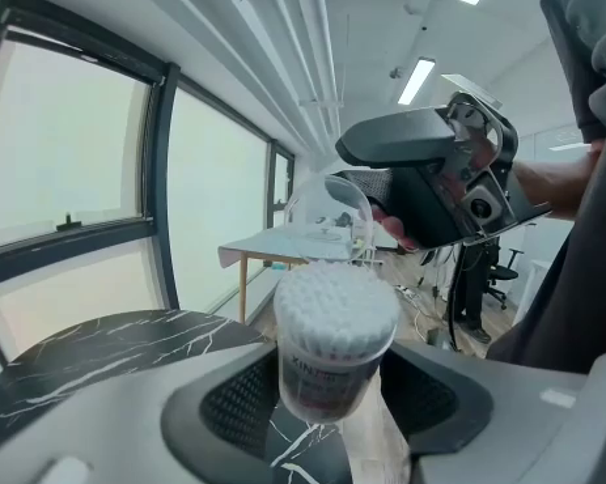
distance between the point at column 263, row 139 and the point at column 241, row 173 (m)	0.7
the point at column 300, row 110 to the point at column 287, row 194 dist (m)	1.6
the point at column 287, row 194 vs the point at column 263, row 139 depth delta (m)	1.1
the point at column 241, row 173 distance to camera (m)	1.9
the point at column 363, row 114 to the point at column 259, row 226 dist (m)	3.4
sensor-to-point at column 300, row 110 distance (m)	2.0
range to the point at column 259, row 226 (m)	2.5
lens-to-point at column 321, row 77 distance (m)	1.3
